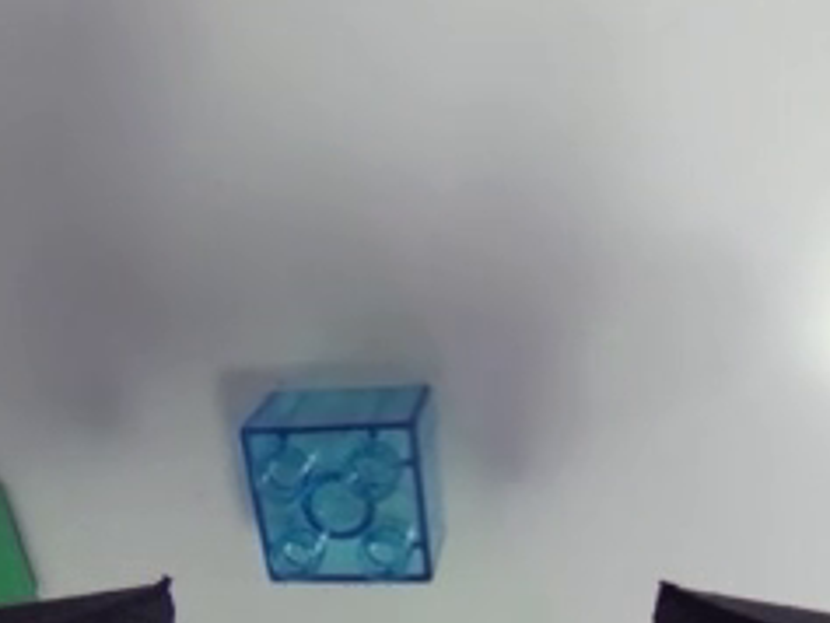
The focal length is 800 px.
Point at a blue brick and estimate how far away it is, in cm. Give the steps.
Position in the image: (351, 484)
Endpoints: (247, 486), (426, 482)
Span in the image = sqrt((426 - 247)^2 + (486 - 482)^2) = 179 px
True span ≈ 3.2 cm
Distance = focal length * true span / span in the image = 800 * 3.2 / 179 = 14.3 cm
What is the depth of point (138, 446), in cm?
16.2
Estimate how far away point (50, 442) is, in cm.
16.5
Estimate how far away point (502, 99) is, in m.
0.129
